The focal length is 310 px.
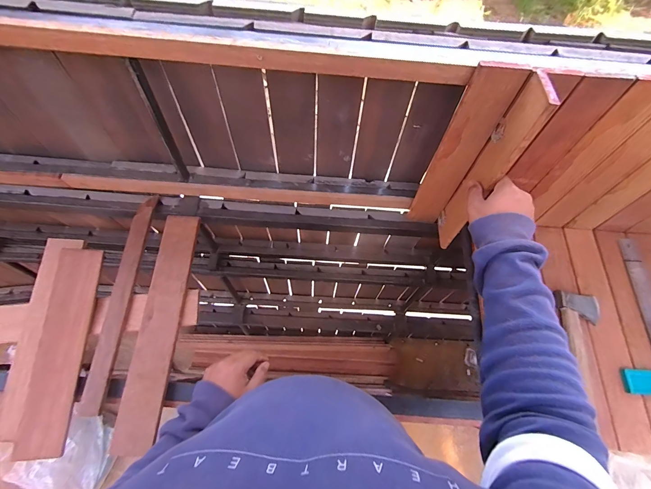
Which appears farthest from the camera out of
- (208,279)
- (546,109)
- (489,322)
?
(208,279)

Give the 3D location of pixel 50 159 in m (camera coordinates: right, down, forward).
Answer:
(-0.567, -0.174, 0.631)

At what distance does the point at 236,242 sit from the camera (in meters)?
0.835

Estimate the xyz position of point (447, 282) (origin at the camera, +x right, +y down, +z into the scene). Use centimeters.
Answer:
(34.3, 10.6, 86.3)

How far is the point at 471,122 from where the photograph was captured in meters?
0.448

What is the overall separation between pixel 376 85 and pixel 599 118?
1.047 feet

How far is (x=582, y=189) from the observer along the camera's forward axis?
553 mm

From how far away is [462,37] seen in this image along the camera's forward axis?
15.96 inches

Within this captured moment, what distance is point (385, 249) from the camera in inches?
33.15

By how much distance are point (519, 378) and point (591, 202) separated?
43.8 cm

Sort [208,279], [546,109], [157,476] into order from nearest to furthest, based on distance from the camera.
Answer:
[157,476] → [546,109] → [208,279]

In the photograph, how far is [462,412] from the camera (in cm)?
52.6

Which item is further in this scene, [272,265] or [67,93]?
[272,265]

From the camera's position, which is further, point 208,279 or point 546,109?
point 208,279

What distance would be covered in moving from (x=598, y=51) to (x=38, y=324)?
0.945 meters

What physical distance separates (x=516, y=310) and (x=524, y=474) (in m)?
0.174

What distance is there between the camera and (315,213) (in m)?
0.660

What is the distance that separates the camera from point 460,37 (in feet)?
1.333

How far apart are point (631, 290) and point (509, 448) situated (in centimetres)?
54.0

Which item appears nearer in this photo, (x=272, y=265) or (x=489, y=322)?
(x=489, y=322)

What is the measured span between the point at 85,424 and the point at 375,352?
41.92 inches

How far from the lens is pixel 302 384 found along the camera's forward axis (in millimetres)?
406

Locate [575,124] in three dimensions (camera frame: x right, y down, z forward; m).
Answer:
(0.362, -0.173, 0.442)
